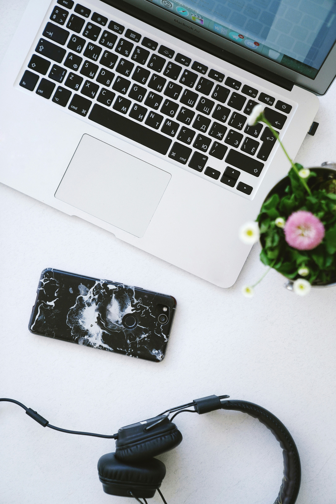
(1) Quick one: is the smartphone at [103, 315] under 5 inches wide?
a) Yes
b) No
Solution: a
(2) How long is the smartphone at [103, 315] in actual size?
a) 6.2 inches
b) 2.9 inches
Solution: a
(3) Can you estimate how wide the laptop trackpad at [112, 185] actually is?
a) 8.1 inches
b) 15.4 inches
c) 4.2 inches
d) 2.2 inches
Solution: c
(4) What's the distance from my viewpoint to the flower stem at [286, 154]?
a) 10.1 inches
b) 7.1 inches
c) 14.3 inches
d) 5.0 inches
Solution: c
